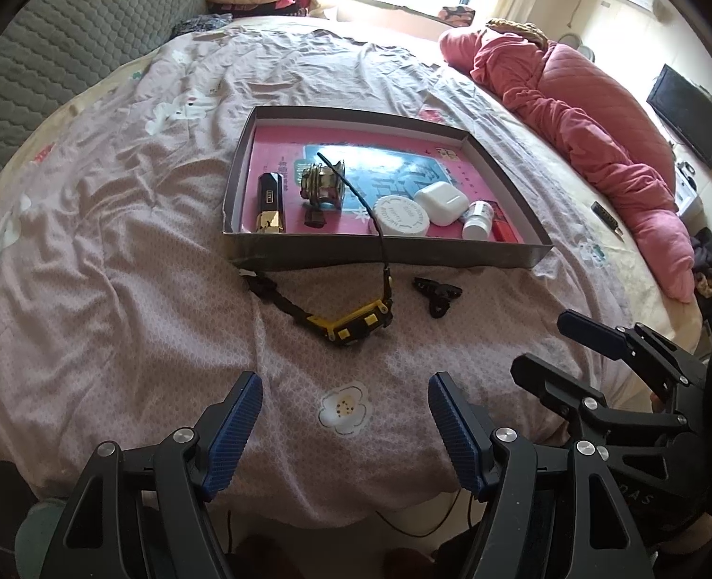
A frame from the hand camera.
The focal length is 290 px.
The point at (279,399): more than 30 centimeters from the lens or not?
Options: Yes | No
No
The point at (331,182): more than 40 centimeters from the lens or not?
Options: Yes | No
No
The point at (423,515): more than 35 centimeters from the lens or not?
Options: No | Yes
Yes
The point at (366,313): more than 10 centimeters from the lens or not?
Options: No | Yes
Yes
The point at (250,266): more than 8.5 centimeters from the lens or not?
Options: Yes | No
Yes
